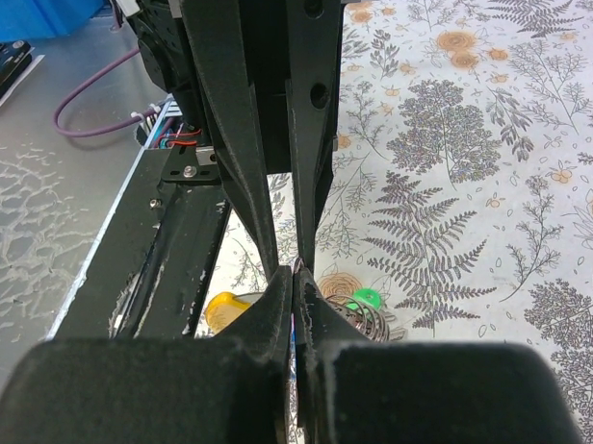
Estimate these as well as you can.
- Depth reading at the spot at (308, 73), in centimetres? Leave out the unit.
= 15.2
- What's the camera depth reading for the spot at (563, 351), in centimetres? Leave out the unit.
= 25.2
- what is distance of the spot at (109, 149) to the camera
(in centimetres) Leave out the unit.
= 45.6
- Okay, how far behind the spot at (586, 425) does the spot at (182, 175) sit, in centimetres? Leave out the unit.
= 16.8
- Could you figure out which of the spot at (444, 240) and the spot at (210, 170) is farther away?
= spot at (210, 170)
